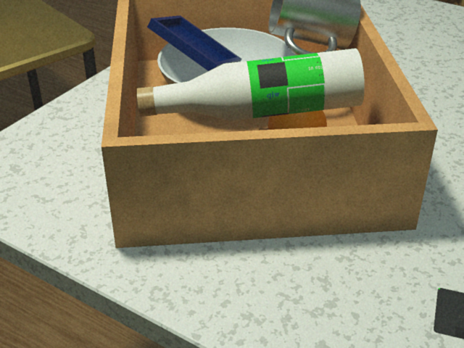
### Need depth of the spot at pixel x=214, y=96 from the camera. I need it in inches. Reply in plain English.
The spot at pixel x=214, y=96 appears at a camera distance of 26.7 inches.

### Less than 60 inches from the camera: is that where the bottle at x=264, y=88 is? (Y/N)
Y

### Depth reading at the mug at x=315, y=22 (inches)? Reply in plain English.
In camera coordinates, the mug at x=315, y=22 has a depth of 30.7 inches.

